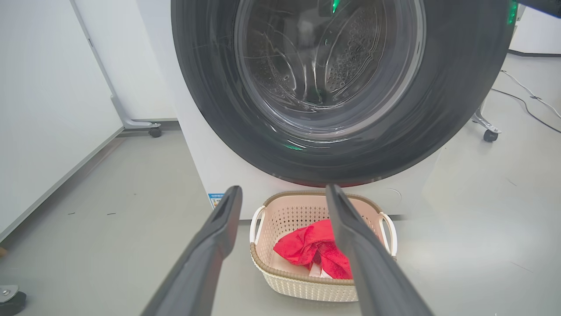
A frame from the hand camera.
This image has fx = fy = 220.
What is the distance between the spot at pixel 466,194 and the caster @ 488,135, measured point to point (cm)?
46.0

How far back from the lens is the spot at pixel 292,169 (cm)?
44.1

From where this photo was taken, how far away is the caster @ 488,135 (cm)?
92.5

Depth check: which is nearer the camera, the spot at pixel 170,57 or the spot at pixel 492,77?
spot at pixel 492,77

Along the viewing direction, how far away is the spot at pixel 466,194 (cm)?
67.6

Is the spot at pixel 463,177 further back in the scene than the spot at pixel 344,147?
yes

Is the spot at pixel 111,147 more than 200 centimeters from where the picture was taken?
no

